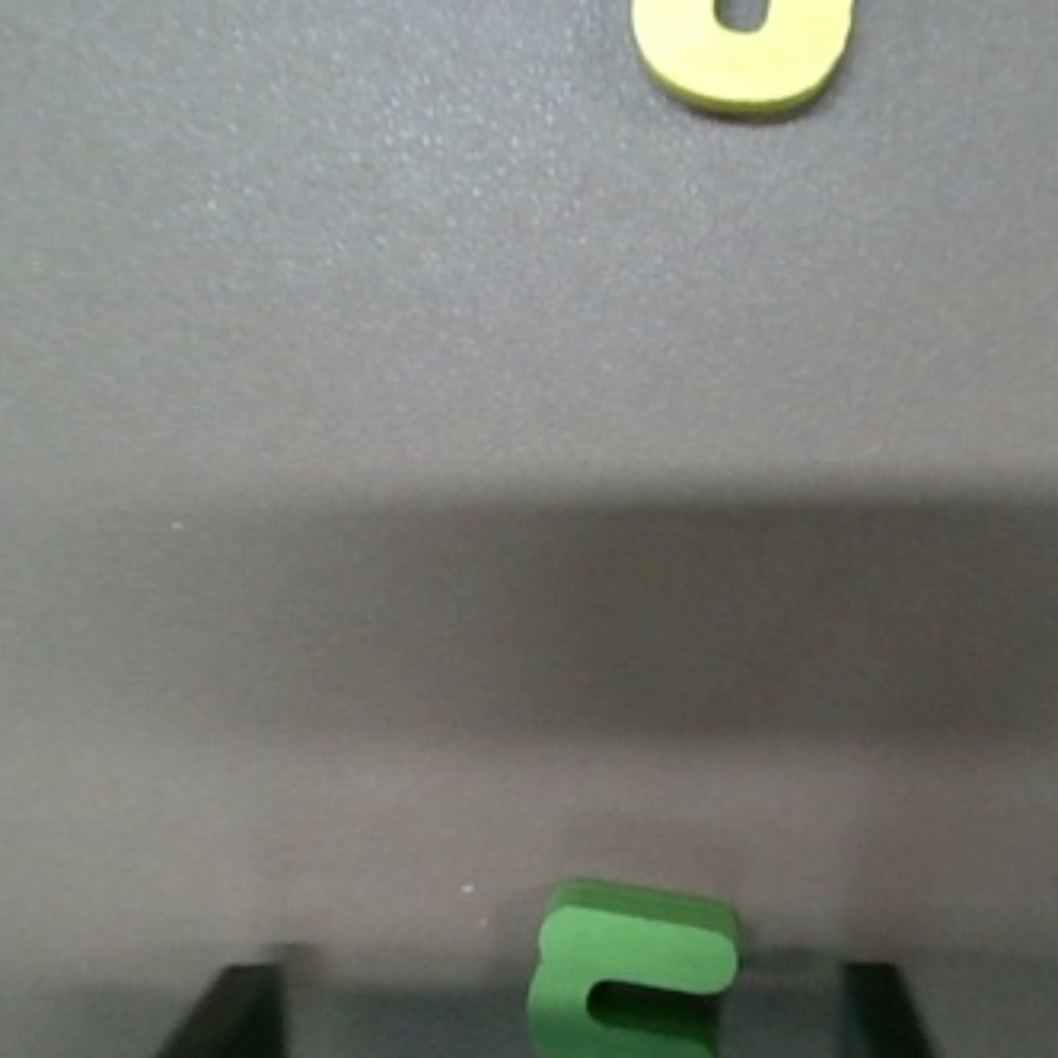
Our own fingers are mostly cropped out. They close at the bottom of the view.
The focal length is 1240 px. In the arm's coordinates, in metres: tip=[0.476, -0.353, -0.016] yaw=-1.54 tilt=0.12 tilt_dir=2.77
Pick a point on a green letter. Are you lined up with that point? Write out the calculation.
Green letter: at (635, 989)
Going straight down, the gripper lands at: (560, 1013)
Gap right in the image ≈ 0.010 m
Gap up in the image ≈ 0.008 m
Image right, in the arm's axes = (cos(yaw), sin(yaw)) = (cos(-1.54), sin(-1.54)) = (0.031, -1.000)
Image up, in the arm's axes = (-sin(yaw), cos(yaw)) = (1.000, 0.031)
Move = gap right × image right + gap up × image up = 0.010 × (0.031, -1.000) + 0.008 × (1.000, 0.031) = (0.008, -0.010) m
New position = tip + move = (0.476, -0.353) + (0.008, -0.010) = (0.484, -0.363) m
Distance to move = √(0.008² + (-0.010)²) = 0.013 m
Lined up (within 0.02 m)? 0.013 < 0.02, so yes
